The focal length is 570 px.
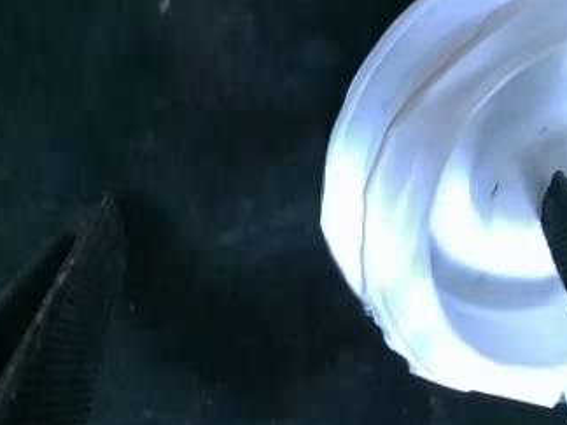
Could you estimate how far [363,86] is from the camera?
12.4cm

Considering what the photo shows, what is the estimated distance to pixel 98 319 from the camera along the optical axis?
4.26 inches

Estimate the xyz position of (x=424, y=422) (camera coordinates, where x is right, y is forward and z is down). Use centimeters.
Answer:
(4.3, 16.8, 6.3)

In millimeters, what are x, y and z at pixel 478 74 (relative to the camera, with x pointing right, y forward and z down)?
(33, 95, -23)

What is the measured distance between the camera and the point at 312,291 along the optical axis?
0.14 meters

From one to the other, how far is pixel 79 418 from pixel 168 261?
46 millimetres

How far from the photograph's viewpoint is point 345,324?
0.495 feet

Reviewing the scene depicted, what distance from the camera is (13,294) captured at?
9.0 centimetres

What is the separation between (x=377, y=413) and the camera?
164 millimetres

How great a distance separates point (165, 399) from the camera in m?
0.15

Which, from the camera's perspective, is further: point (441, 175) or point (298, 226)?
point (298, 226)

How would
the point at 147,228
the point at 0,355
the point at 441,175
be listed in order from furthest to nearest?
the point at 147,228
the point at 441,175
the point at 0,355

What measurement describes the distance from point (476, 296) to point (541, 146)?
0.116ft

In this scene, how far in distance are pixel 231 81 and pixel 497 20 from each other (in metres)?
0.05

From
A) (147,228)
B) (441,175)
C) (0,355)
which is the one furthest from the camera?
(147,228)

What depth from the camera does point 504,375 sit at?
0.402 ft

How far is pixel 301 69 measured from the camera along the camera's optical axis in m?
0.12

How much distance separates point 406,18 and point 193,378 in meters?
0.10

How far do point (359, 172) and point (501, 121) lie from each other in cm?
3.2

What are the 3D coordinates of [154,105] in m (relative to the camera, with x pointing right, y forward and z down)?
(-0.027, 0.121, -0.023)

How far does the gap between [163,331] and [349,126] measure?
0.223 ft

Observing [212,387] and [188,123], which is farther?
[212,387]

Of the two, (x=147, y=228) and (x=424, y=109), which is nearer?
(x=424, y=109)
